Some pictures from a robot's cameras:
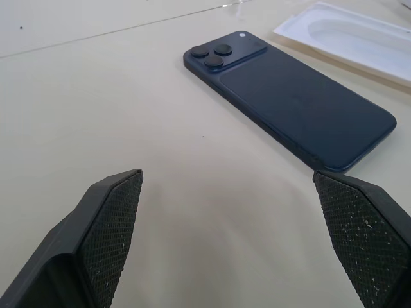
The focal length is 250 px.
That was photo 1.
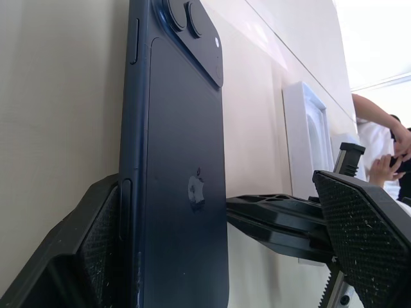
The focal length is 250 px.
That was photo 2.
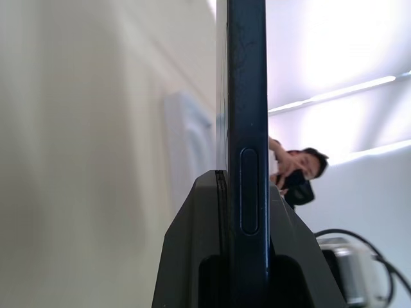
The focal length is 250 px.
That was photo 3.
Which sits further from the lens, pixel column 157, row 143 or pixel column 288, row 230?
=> pixel column 157, row 143
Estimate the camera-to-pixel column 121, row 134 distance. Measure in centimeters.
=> 18.3 centimetres
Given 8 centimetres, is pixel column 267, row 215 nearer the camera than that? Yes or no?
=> yes
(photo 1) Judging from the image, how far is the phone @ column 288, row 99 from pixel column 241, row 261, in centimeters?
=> 11.9 centimetres
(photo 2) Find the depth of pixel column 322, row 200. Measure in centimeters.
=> 9.7 centimetres
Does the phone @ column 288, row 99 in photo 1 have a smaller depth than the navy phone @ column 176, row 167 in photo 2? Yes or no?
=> no
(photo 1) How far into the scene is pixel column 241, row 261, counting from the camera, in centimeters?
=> 11.5 centimetres
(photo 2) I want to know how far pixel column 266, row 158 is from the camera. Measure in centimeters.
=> 23.1 centimetres
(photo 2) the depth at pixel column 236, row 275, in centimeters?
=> 15.9 centimetres
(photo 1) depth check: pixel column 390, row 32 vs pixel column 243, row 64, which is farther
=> pixel column 390, row 32
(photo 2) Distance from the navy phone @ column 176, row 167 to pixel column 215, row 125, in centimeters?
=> 5.4 centimetres
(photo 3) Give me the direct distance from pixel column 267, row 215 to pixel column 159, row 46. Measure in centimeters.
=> 28.2 centimetres
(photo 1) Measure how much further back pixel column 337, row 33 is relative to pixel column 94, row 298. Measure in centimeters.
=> 20.8 centimetres
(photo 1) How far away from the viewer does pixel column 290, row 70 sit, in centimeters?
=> 20.4 centimetres
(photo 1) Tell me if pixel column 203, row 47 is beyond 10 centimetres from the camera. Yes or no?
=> yes
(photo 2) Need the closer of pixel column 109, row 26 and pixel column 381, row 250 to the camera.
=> pixel column 381, row 250
